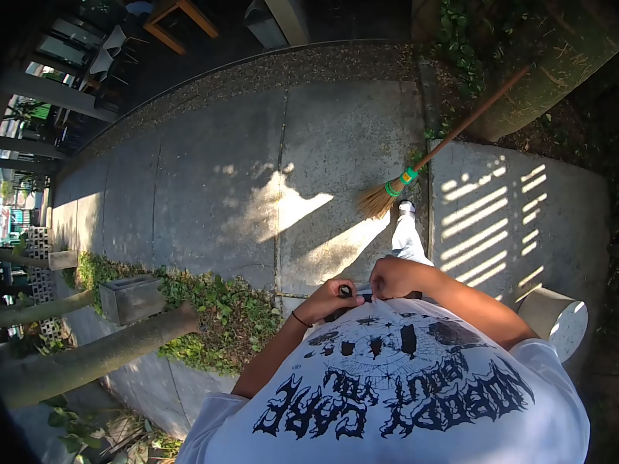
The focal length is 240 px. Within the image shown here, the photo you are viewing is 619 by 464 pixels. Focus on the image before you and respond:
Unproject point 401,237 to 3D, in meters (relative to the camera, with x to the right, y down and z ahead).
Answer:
(0.474, 0.028, 1.162)

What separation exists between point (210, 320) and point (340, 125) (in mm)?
1832

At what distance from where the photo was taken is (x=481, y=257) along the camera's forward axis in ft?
3.68

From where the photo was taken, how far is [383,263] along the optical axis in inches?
18.57

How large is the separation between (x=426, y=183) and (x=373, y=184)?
13.59 inches

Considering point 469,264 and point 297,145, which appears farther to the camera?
point 297,145

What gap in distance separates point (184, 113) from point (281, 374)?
2417 millimetres

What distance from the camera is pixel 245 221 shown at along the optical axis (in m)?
1.72

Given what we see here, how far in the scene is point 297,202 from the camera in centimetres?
160.6

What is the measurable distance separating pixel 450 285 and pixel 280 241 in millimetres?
1359

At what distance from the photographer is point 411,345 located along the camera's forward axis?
22.9 centimetres

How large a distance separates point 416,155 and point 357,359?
1.43 m

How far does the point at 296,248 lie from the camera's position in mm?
1607

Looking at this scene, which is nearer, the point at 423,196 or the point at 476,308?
the point at 476,308

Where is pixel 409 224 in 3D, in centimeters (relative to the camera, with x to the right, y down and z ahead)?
(55.5, -4.6, 124.3)

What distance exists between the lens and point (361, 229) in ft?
4.89

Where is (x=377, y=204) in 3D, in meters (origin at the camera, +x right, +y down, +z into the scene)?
(0.381, -0.155, 1.290)

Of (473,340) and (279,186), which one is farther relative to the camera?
(279,186)

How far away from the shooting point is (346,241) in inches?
60.10

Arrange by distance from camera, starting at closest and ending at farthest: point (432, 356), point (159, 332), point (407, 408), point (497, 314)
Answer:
point (407, 408) → point (432, 356) → point (497, 314) → point (159, 332)

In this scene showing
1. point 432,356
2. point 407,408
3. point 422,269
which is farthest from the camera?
point 422,269

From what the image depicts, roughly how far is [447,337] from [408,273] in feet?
0.68

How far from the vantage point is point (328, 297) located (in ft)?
1.67
